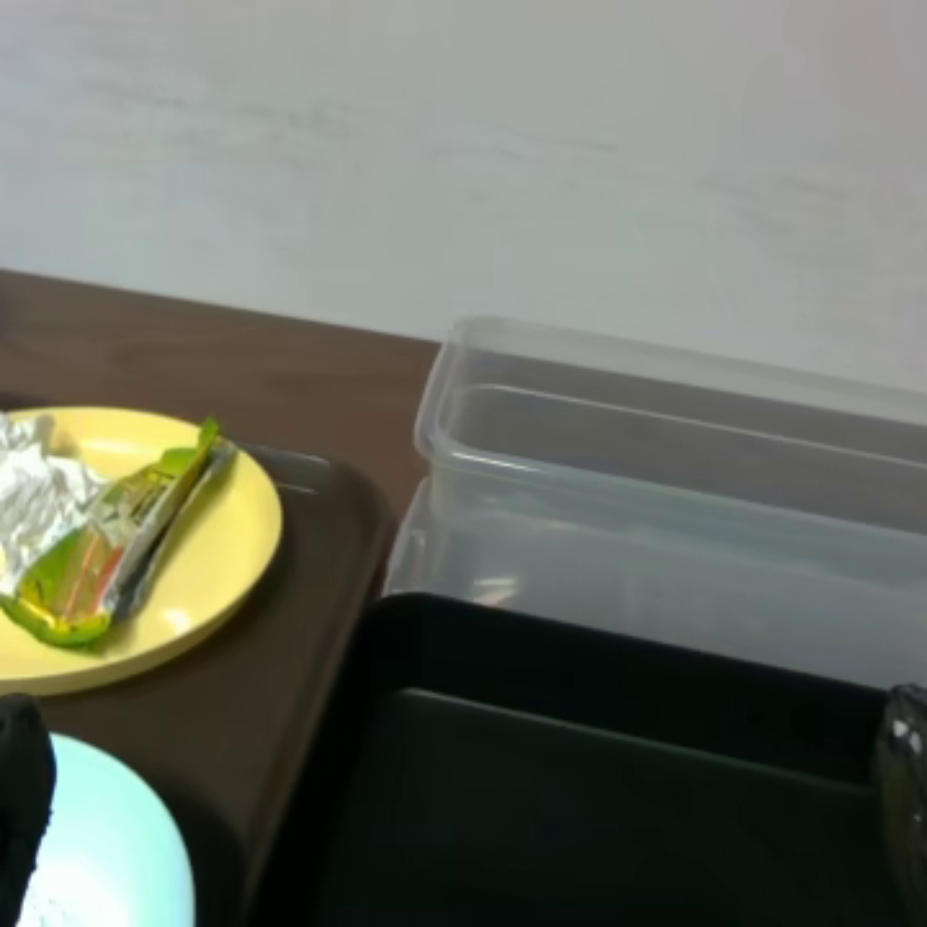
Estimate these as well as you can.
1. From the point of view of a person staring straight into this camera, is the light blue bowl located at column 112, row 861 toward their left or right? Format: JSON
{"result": "right"}
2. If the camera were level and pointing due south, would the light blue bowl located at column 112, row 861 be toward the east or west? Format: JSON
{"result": "east"}
